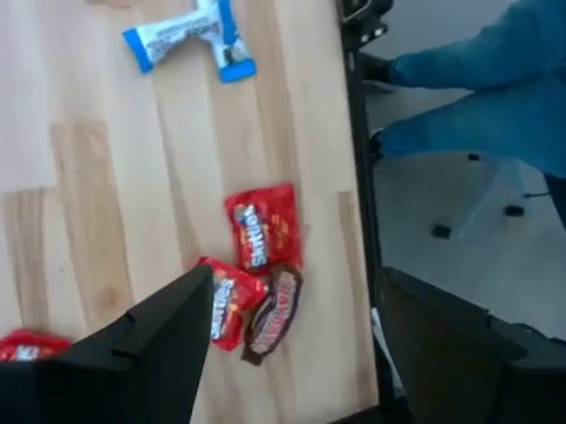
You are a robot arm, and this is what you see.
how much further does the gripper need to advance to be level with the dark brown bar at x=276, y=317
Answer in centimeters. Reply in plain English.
For the fingertips to be even with the dark brown bar at x=276, y=317, the arm must advance 19.2 centimeters.
